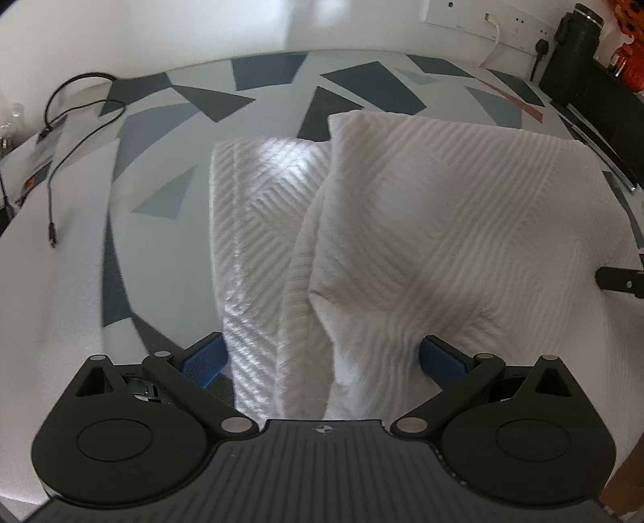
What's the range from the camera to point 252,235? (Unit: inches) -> 5
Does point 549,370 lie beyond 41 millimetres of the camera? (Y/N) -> Y
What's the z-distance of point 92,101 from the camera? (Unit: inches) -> 11
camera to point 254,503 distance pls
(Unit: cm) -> 4
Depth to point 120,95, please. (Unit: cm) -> 29
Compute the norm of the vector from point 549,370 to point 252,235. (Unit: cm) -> 13
